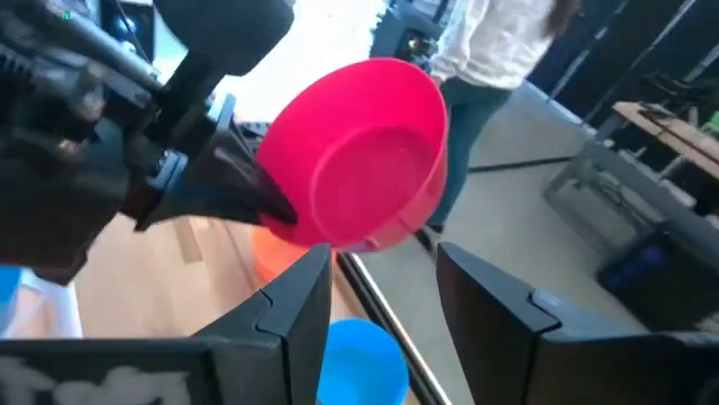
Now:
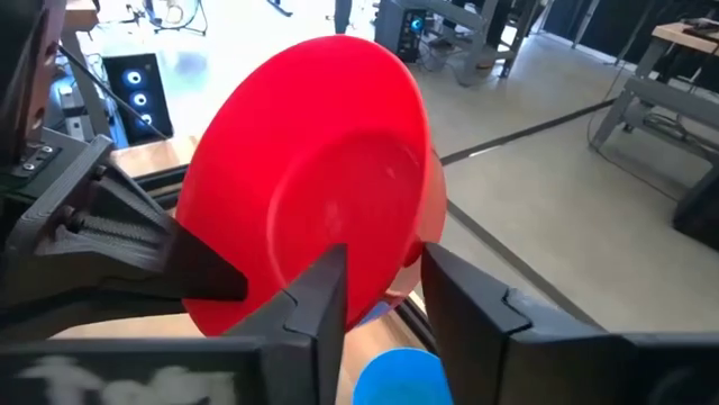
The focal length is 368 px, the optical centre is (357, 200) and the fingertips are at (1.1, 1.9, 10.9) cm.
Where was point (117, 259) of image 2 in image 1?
[239, 173]
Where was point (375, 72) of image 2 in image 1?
[416, 88]
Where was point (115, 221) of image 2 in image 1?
[230, 152]
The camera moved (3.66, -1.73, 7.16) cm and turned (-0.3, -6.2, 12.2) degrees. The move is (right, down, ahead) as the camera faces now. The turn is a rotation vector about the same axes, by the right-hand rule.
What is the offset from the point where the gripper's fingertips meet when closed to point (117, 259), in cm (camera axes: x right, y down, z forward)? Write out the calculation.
In image 1: (239, 173)
Lens distortion: small
Corrected for the turn = (239, 173) rotated by (0.3, 6.2, -12.2) degrees = (278, 193)
Parallax in x = 278 − 117 = 161 px
Pixels from centre = 278 − 357 = -79 px
Depth = (focal length × move right − pixels from centre × move ahead) / parallax = (368 × 3.66 − (-79) × 7.16) / 161 = (1346.88 − (-565.64)) / 161 = 1912.52 / 161 = 11.9 cm
Right of the camera = (x − centre x) × depth / focal length = (117 − 357) × 11.9 / 368 = -7.8 cm
Down from the camera = (y − centre y) × depth / focal length = (259 − 200) × 11.9 / 368 = 1.9 cm
From the fingertips = (right, down, depth) − fingertips = (-7.8, 1.9, 11.9) − (1.1, 1.9, 10.9) = (-8.9, 0.0, 1.0) cm
Would closing now pinch that exact spot? no
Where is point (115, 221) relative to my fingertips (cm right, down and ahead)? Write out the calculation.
In image 1: (230, 152)
Lens distortion: small
Corrected for the turn = (230, 152) rotated by (0.3, 6.2, -12.2) degrees = (266, 175)
Parallax in x = 266 − 115 = 151 px
Pixels from centre = 266 − 357 = -91 px
Depth = (focal length × move right − pixels from centre × move ahead) / parallax = (368 × 3.66 − (-91) × 7.16) / 151 = (1346.88 − (-651.56)) / 151 = 1998.44 / 151 = 13.2 cm
Right of the camera = (x − centre x) × depth / focal length = (115 − 357) × 13.2 / 368 = -8.7 cm
Down from the camera = (y − centre y) × depth / focal length = (221 − 200) × 13.2 / 368 = 0.8 cm
From the fingertips = (right, down, depth) − fingertips = (-8.7, 0.8, 13.2) − (1.1, 1.9, 10.9) = (-9.8, -1.1, 2.3) cm
Would closing now pinch that exact spot? no
